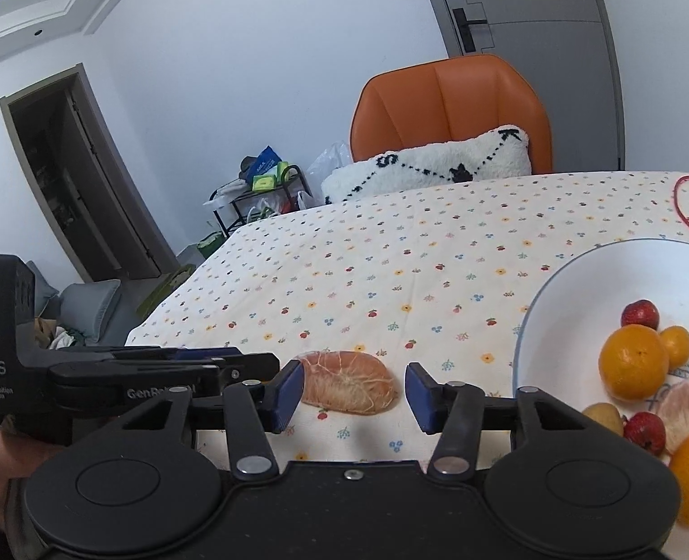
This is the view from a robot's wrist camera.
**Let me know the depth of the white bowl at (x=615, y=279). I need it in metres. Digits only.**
0.16

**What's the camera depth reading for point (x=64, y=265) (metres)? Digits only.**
1.70

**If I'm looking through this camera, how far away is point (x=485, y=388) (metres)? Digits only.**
0.17

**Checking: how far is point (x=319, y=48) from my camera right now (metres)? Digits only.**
1.47

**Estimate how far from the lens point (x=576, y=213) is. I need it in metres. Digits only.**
0.27

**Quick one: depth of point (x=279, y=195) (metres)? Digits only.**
1.92

